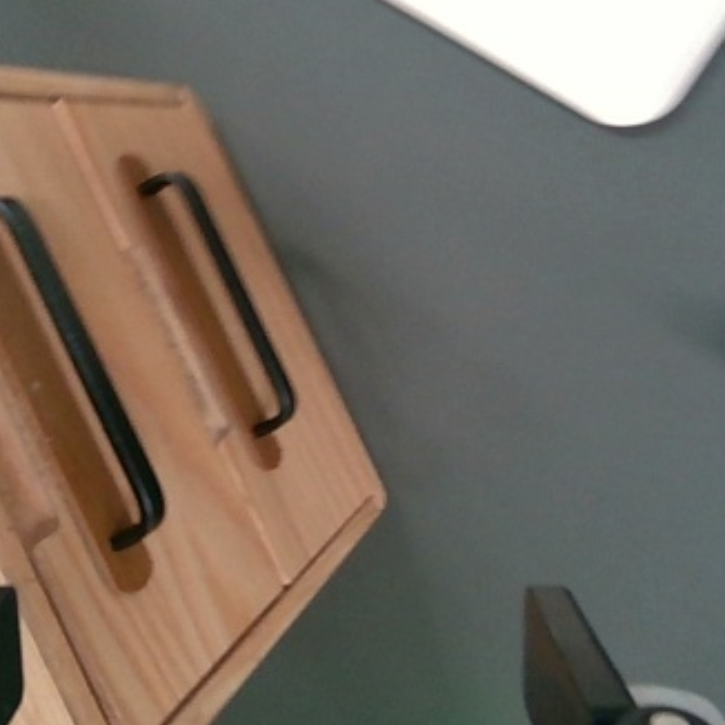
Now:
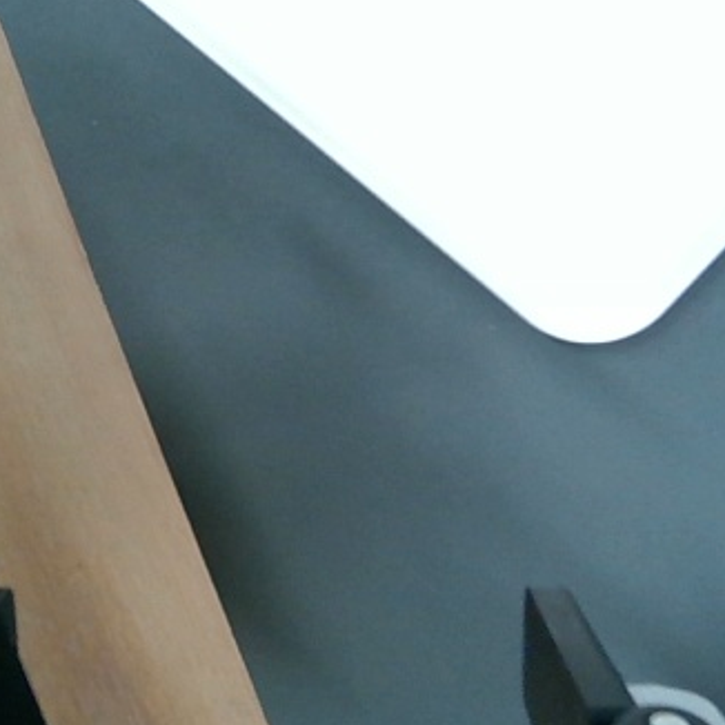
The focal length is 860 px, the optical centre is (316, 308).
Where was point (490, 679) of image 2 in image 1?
[601, 384]
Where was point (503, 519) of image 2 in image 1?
[598, 265]
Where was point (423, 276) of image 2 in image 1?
[529, 109]
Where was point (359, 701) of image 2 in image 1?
[509, 422]
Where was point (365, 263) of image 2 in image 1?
[489, 107]
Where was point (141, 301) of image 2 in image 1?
[335, 160]
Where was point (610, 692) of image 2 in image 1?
on the gripper
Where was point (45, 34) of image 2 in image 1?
out of view
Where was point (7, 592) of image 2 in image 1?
on the gripper
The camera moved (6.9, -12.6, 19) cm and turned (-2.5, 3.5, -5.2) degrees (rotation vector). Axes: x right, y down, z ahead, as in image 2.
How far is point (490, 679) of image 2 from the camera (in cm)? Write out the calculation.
Match in image 1: (601, 384)
Lens distortion: small
With the camera's turn undone = (601, 384) rotated by (2.5, -3.5, 5.2) degrees = (537, 368)
Disparity in y = 368 − 679 = -311 px
Pixels from centre = 368 − 308 = 60 px
Depth = (focal length × move down − pixels from centre × move ahead) / disparity = (860 × (-12.6) − 60 × 19) / (-311) = (-10836 − 1140) / (-311) = -11976 / (-311) = 38.5 cm
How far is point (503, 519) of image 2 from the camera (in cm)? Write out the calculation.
Match in image 1: (598, 265)
Lens distortion: small
With the camera's turn undone = (598, 265) rotated by (2.5, -3.5, 5.2) degrees = (546, 251)
Disparity in y = 251 − 519 = -268 px
Pixels from centre = 251 − 308 = -57 px
Depth = (focal length × move down − pixels from centre × move ahead) / disparity = (860 × (-12.6) − (-57) × 19) / (-268) = (-10836 − (-1083)) / (-268) = -9753 / (-268) = 36.4 cm
